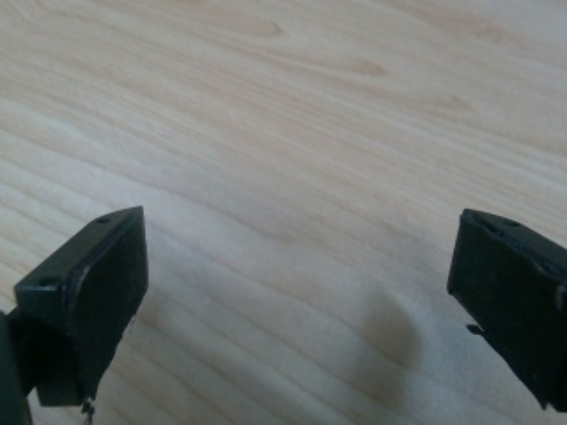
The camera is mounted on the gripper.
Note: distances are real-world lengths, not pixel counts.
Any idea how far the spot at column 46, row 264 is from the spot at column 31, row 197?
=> 6.4 cm
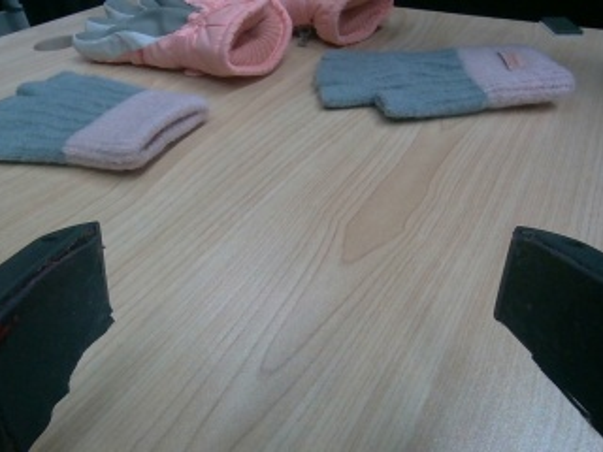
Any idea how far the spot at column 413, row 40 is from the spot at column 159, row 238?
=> 30.8 cm
